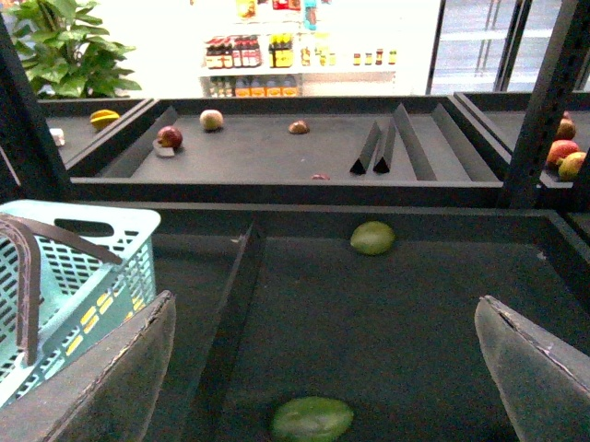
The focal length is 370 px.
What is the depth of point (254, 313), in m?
0.642
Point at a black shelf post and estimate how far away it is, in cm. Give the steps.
Pixel: (568, 48)
Endpoints: (531, 99), (564, 110)
Span in the image = sqrt((564 - 531)^2 + (110 - 99)^2) = 35 px
Real span ≈ 5.8 cm
Distance = focal length * real span / span in the image = 370 * 5.8 / 35 = 61.3 cm
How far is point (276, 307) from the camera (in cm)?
65.3
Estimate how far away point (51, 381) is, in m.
0.066
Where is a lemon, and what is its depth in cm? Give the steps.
Pixel: (373, 237)
Endpoints: (350, 238), (395, 238)
Span in the image = 395 - 350 = 45 px
Real span ≈ 9.1 cm
Distance = focal length * real span / span in the image = 370 * 9.1 / 45 = 74.8 cm
